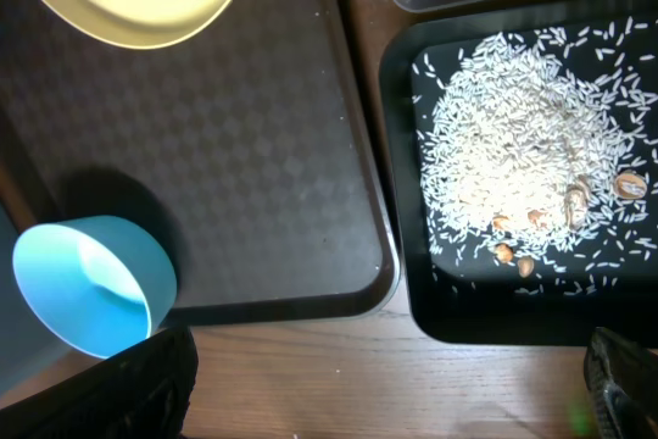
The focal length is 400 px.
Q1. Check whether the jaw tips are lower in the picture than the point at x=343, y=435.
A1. No.

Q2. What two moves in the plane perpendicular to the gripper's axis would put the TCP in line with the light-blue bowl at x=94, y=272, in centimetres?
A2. The sideways and vertical offset from the gripper's axis to the light-blue bowl at x=94, y=272 is 25.9 centimetres to the left and 11.7 centimetres down.

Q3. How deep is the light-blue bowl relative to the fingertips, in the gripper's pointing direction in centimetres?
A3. Only counting the approach direction, the light-blue bowl is forward of the fingertip plane by 22.2 centimetres.

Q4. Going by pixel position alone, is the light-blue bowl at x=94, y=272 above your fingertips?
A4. Yes.

